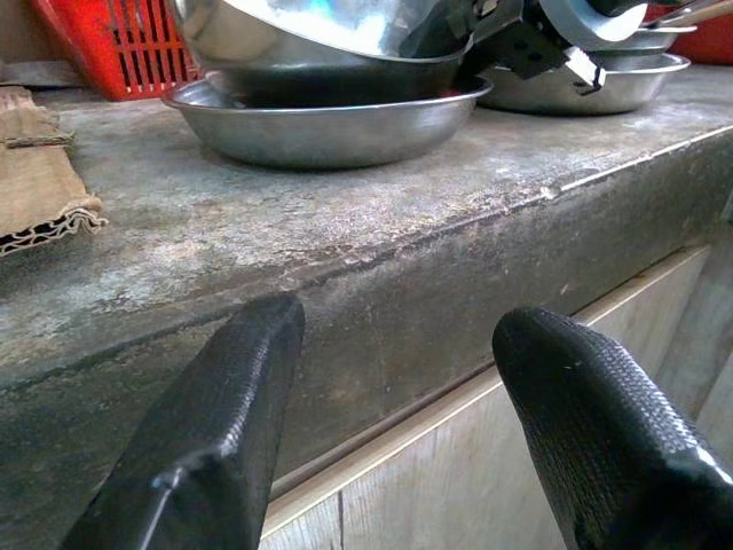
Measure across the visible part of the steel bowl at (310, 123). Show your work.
True size ≈ 12.8 cm
Edges: (189, 125), (464, 121)
Size in pixels = √((464 − 189)² + (125 − 121)²) = 275 px
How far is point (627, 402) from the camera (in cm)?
6.1
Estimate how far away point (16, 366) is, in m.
0.100
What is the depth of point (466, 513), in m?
0.277
